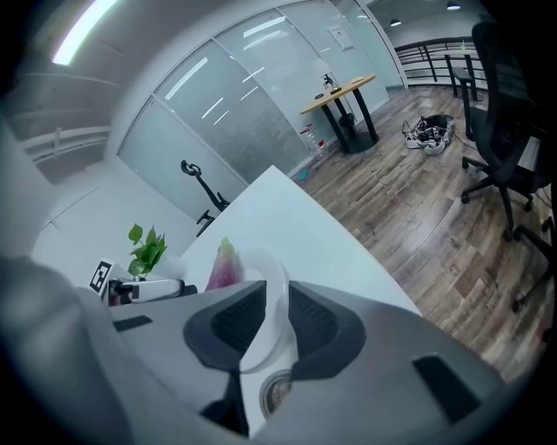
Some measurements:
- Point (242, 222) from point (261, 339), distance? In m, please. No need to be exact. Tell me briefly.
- Between point (242, 222) and point (261, 339), the distance is 0.24m.
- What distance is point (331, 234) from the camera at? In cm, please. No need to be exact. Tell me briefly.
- From the viewpoint of this photo, point (331, 234) is 14cm away.
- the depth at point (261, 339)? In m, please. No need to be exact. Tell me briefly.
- The camera is separated from point (261, 339) by 0.11m.
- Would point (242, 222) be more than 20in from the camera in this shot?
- No
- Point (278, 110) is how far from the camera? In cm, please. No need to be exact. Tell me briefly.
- Point (278, 110) appears at a camera distance of 153cm.
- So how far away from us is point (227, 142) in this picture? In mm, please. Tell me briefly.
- The estimated depth of point (227, 142) from the camera is 1626mm.
